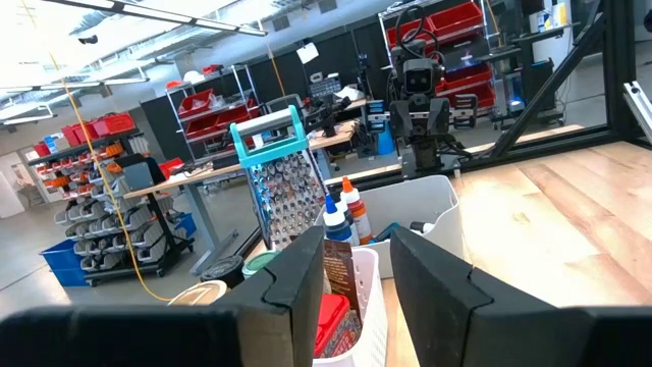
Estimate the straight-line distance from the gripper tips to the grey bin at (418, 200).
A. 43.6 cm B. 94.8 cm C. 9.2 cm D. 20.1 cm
A
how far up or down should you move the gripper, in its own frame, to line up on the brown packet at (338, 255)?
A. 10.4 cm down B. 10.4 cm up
A
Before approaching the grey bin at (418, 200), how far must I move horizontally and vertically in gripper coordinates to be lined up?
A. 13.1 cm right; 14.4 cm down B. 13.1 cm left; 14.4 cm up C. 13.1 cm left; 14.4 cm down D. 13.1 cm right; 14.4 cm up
A
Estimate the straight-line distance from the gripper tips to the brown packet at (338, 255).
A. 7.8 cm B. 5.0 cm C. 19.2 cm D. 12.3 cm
C
